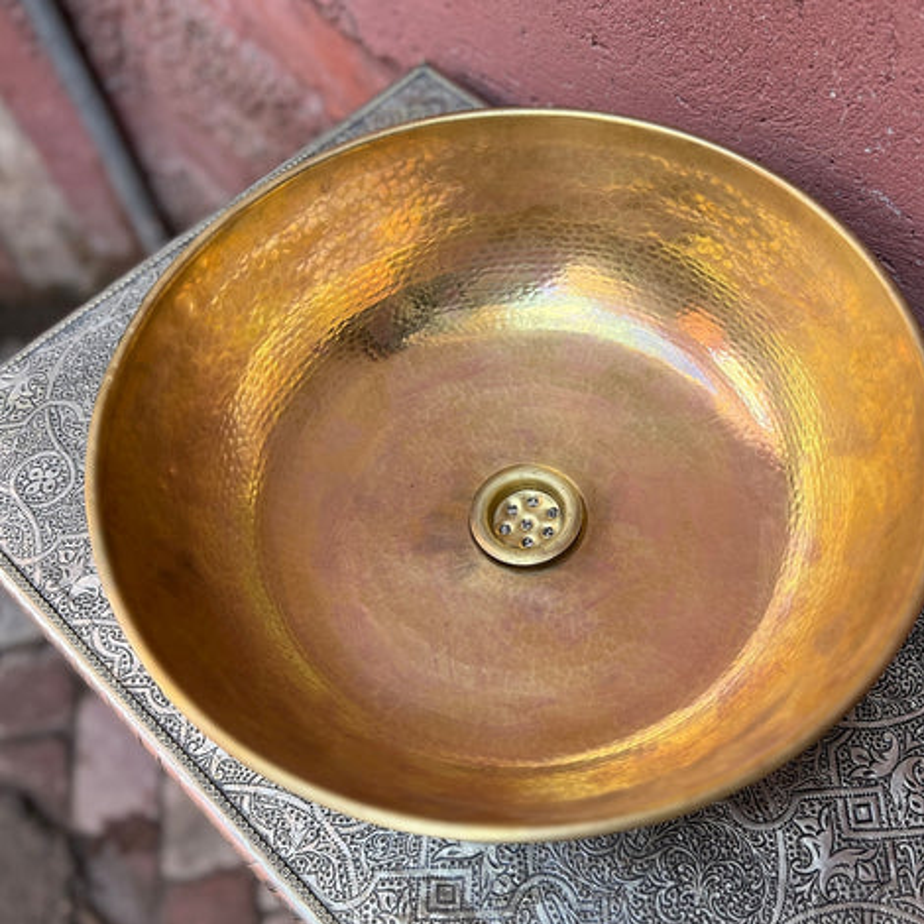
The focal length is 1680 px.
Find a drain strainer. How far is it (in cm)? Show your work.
Pixel: (527, 516)
Edge pixels: (470, 525), (584, 504)
Span in pixels = sqrt((584 - 470)^2 + (525 - 504)^2) = 116 px
True span ≈ 6.1 cm
Distance = focal length * true span / span in pixels = 1680 * 6.1 / 116 = 88.3 cm
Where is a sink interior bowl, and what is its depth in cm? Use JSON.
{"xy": [525, 370], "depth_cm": 93.6}
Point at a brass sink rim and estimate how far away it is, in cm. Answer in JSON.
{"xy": [510, 828], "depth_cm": 72.4}
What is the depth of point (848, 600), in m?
0.804
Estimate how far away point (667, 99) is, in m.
0.986
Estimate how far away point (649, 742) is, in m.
0.806
